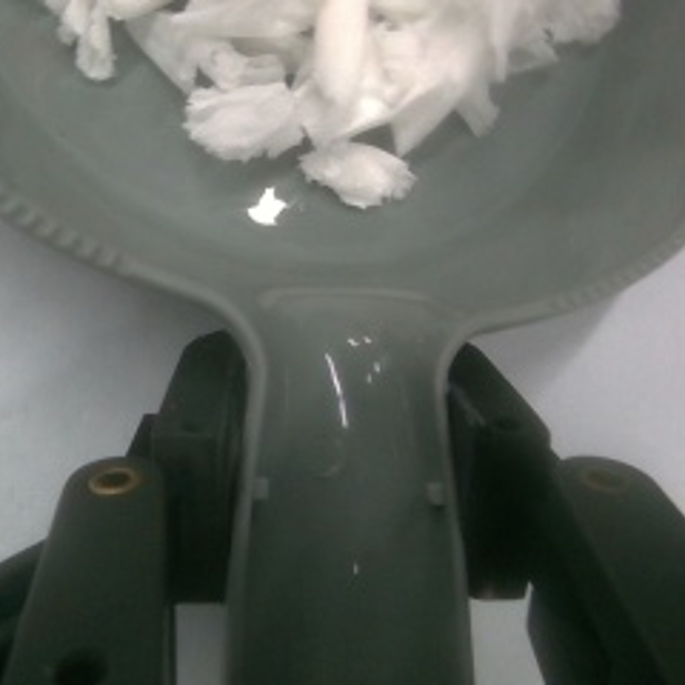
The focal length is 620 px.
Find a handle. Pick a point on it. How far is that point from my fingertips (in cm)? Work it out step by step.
Where the fingertips would meet: pixel (318, 383), depth ≈ 11.4 cm
Handle: pixel (346, 589), depth ≈ 7.2 cm
Forward = object depth − fingertip depth = 7.2 − 11.4 = -4.2 cm
Right of the fingertips ≈ 0.0 cm
Down from the fingertips ≈ 2.1 cm
Distance = √(forward² + right² + down²) = √((-4.2)² + 0.0² + 2.1²) = 4.7 cm
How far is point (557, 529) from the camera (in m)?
0.064
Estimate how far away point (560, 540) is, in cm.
6.3
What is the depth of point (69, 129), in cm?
9.8
